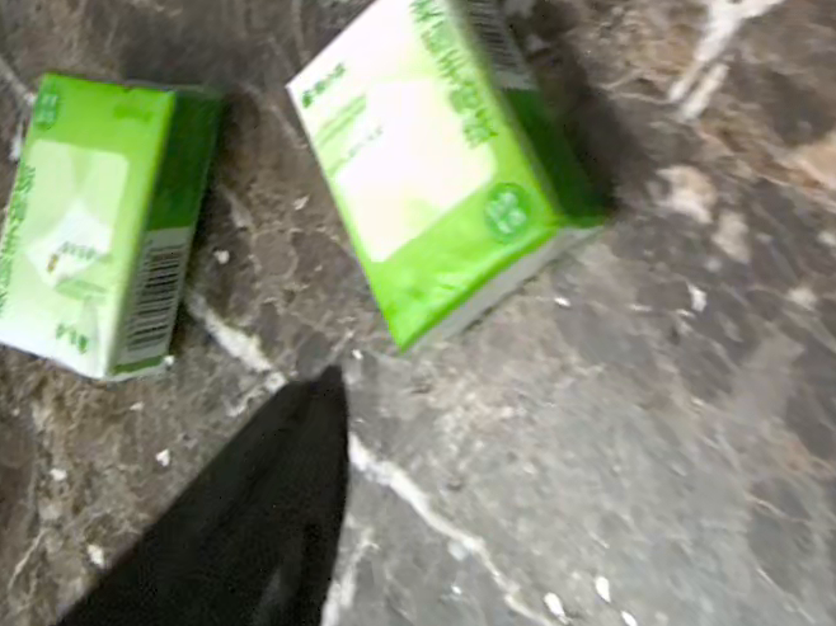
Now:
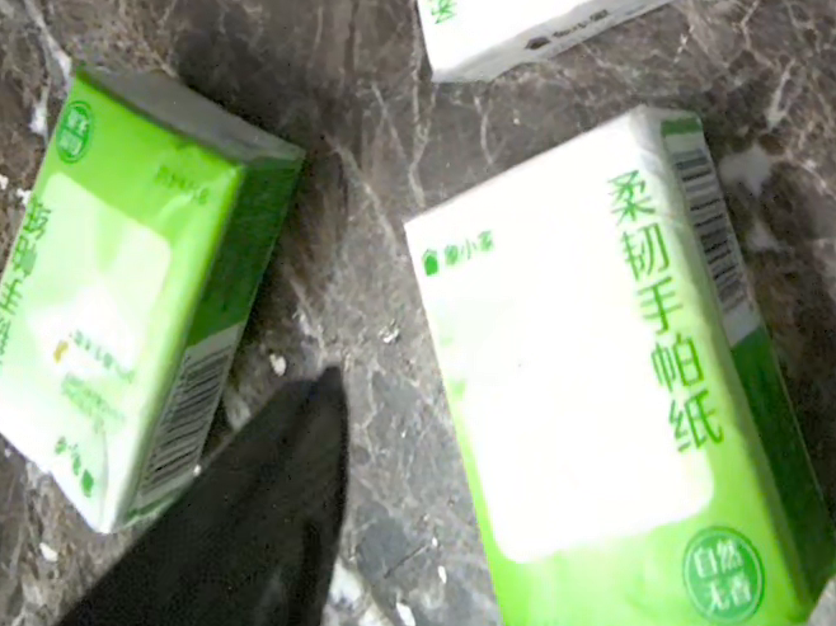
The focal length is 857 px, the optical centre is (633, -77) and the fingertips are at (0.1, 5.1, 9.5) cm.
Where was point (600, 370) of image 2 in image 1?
[418, 124]
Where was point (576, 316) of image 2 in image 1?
[399, 91]
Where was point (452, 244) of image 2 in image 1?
[319, 80]
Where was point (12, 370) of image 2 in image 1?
[16, 295]
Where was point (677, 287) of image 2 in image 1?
[460, 54]
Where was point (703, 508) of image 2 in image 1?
[489, 177]
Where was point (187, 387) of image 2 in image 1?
[152, 267]
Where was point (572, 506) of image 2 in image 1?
[410, 214]
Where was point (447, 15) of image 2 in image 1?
out of view
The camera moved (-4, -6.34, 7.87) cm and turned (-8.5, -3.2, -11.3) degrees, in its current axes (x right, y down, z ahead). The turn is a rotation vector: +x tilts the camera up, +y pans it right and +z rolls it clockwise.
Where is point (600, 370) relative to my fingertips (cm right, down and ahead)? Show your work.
Match in image 1: (418, 124)
Lens distortion: small
Without the rotation = (418, 124) rotated by (8.5, 3.2, 11.3) degrees = (450, -47)
Parallax in y = -47 - 370 = -417 px
Pixels from centre = -47 - (-77) = 30 px
Depth = (focal length * move down - pixels from centre * move ahead) / parallax = (857 * (-6.34) - 30 * 7.87) / (-417) = (-5433.38 - 236.1) / (-417) = -5669.48 / (-417) = 13.6 cm
Right of the camera ~ -0.5 cm
Down from the camera ~ 6.6 cm
Offset = (right, down, depth) - fingertips = (-0.5, 6.6, 13.6) - (0.1, 5.1, 9.5) = (-0.6, 1.5, 4.1) cm
Between the fingers? no
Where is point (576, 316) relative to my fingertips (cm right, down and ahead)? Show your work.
Match in image 1: (399, 91)
Lens distortion: small
Without the rotation = (399, 91) rotated by (8.5, 3.2, 11.3) degrees = (437, -82)
Parallax in y = -82 - 316 = -398 px
Pixels from centre = -82 - (-77) = -5 px
Depth = (focal length * move down - pixels from centre * move ahead) / parallax = (857 * (-6.34) - (-5) * 7.87) / (-398) = (-5433.38 - (-39.35)) / (-398) = -5394.03 / (-398) = 13.6 cm
Right of the camera ~ -0.9 cm
Down from the camera ~ 5.8 cm
Offset = (right, down, depth) - fingertips = (-0.9, 5.8, 13.6) - (0.1, 5.1, 9.5) = (-1.0, 0.7, 4.1) cm
Between the fingers? no
